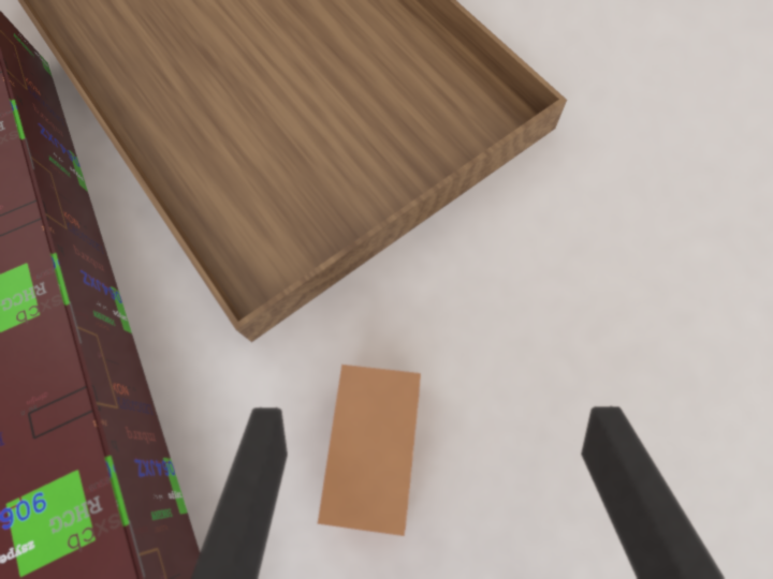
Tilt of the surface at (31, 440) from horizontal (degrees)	0 deg
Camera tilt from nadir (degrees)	20 deg
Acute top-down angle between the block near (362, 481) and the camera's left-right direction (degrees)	83 deg
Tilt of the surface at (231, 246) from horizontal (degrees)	0 deg
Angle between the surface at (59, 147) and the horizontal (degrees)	90 deg
